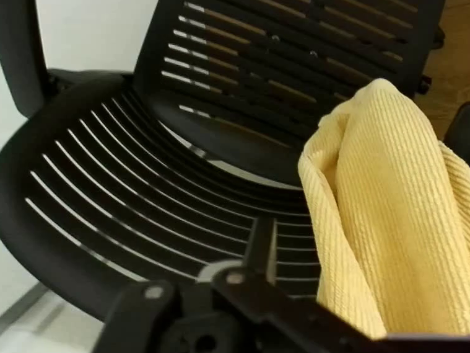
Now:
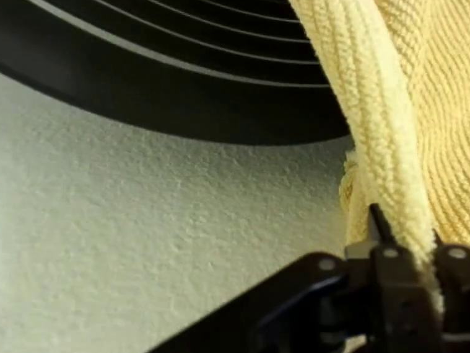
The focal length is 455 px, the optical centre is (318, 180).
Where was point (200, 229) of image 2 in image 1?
out of view
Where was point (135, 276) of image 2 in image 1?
out of view
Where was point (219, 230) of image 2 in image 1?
out of view
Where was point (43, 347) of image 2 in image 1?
out of view
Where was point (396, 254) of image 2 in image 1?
on the gripper
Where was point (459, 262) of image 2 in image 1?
on the gripper
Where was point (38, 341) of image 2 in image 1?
out of view
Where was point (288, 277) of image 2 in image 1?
on the gripper
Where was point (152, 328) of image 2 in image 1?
out of view
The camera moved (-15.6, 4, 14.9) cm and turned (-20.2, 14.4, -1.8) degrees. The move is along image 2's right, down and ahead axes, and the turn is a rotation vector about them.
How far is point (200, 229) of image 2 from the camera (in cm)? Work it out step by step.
Same point in image 1: out of view, so can't triangulate
Depth by eye ≈ 37.3 cm
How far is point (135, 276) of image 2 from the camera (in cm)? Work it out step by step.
Same point in image 1: out of view, so can't triangulate
Depth by eye ≈ 33.2 cm
